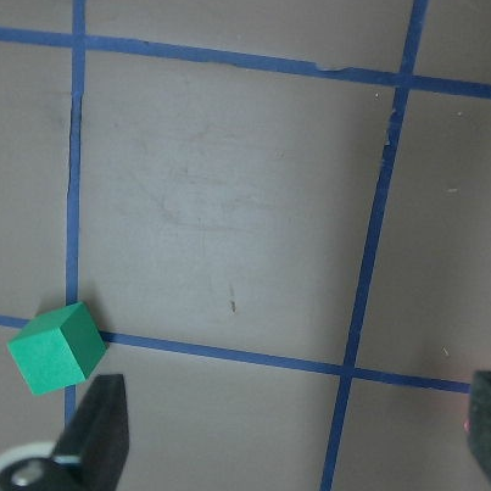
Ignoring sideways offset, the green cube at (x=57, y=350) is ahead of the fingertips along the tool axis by 0.265 m.
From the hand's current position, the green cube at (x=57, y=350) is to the left.
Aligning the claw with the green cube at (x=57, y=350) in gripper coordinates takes 0.172 m to the left and 0.100 m down.
